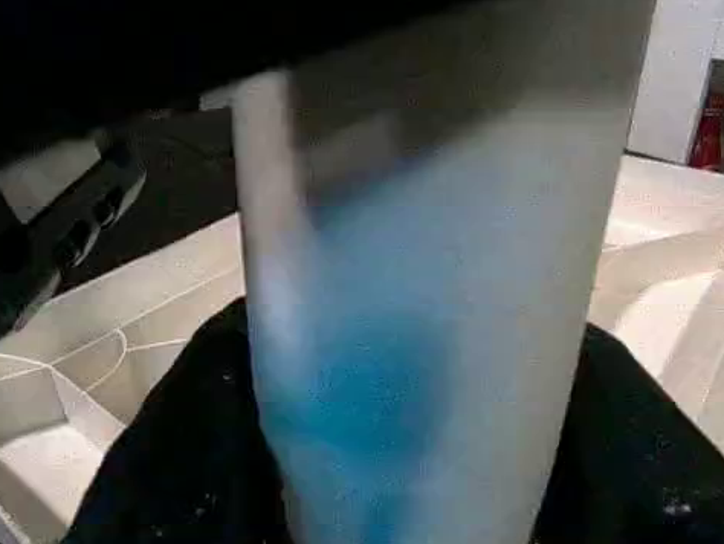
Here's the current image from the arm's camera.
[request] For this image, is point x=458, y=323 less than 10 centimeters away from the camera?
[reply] Yes.
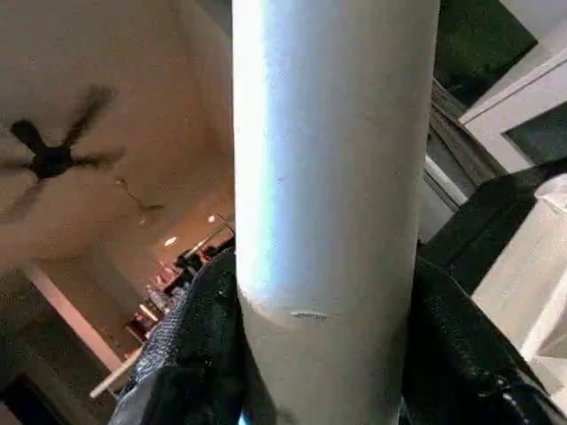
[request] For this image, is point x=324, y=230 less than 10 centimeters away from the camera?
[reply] Yes.
